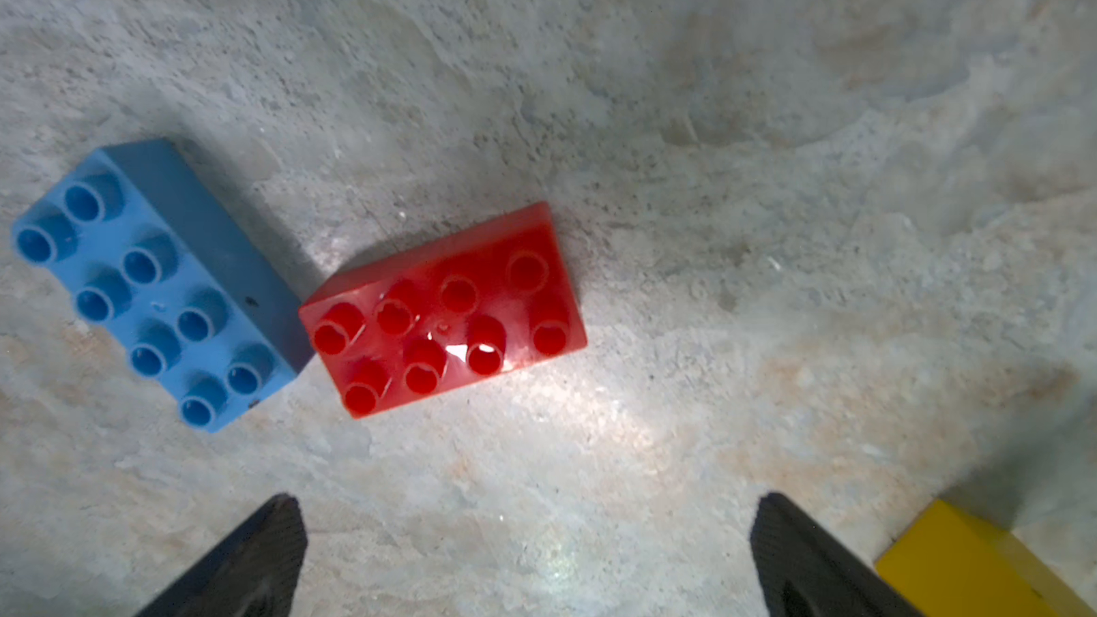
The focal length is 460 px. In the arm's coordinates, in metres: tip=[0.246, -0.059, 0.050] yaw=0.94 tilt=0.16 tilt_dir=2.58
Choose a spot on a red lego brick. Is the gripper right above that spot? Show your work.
Red lego brick: at (459, 311)
Spot straight below the gripper: (527, 380)
Error right in the image ~ -0.016 m
Error up in the image ~ 0.032 m
Image right, in the arm's axes = (cos(yaw), sin(yaw)) = (cos(0.94), sin(0.94)) = (0.590, 0.808)
Image up, in the arm's axes = (-sin(yaw), cos(yaw)) = (-0.808, 0.590)
Move = error right * image right + error up * image up = -0.016 * (0.590, 0.808) + 0.032 * (-0.808, 0.590) = (-0.035, 0.006) m
Target = tip + move = (0.246, -0.059) + (-0.035, 0.006) = (0.211, -0.053) m
Distance to move = sqrt((-0.035)**2 + 0.006**2) = 0.036 m
Lined up (within 0.02 m)? 0.036 >= 0.02, so no
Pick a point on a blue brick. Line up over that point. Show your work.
Blue brick: at (136, 237)
Spot straight below the gripper: (527, 380)
Error right in the image ~ -0.092 m
Error up in the image ~ 0.047 m
Image right, in the arm's axes = (cos(yaw), sin(yaw)) = (cos(0.94), sin(0.94)) = (0.590, 0.808)
Image up, in the arm's axes = (-sin(yaw), cos(yaw)) = (-0.808, 0.590)
Move = error right * image right + error up * image up = -0.092 * (0.590, 0.808) + 0.047 * (-0.808, 0.590) = (-0.092, -0.047) m
Target = tip + move = (0.246, -0.059) + (-0.092, -0.047) = (0.154, -0.106) m
Distance to move = sqrt((-0.092)**2 + (-0.047)**2) = 0.103 m
Lined up already (within 0.02 m)? 0.103 >= 0.02, so no
